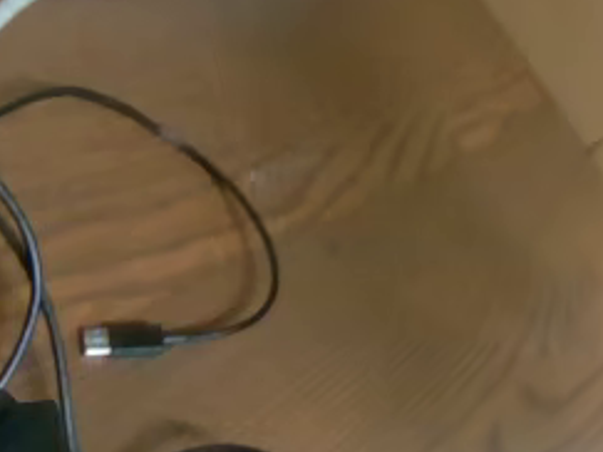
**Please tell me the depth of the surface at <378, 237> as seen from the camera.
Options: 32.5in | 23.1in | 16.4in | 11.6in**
23.1in

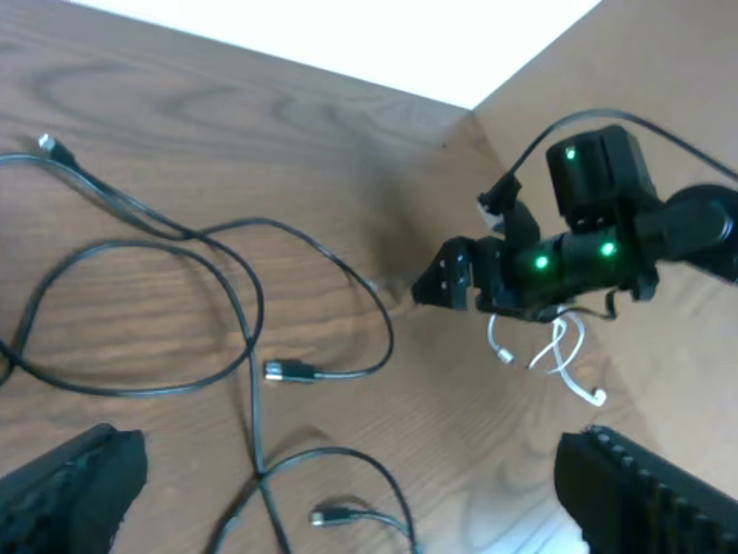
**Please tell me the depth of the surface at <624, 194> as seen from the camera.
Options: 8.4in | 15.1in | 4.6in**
15.1in

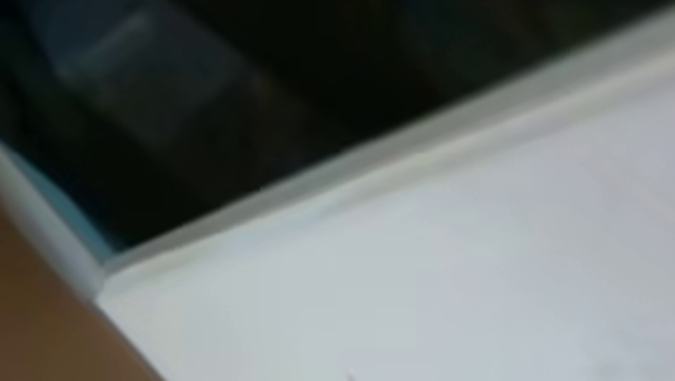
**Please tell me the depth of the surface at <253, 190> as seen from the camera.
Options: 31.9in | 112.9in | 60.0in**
31.9in

